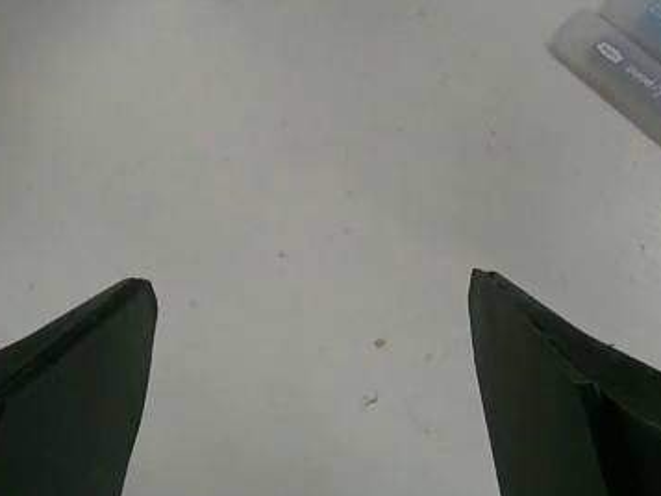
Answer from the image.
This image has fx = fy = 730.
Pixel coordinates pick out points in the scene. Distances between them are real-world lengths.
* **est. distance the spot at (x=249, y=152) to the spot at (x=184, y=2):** 11.6 cm.
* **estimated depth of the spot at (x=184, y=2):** 44.1 cm.
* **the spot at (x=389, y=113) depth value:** 37.5 cm.
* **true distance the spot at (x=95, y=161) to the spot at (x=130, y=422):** 33.3 cm.
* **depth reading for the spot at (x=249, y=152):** 40.1 cm.
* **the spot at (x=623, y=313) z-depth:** 31.5 cm.
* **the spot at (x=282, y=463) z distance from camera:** 35.7 cm.
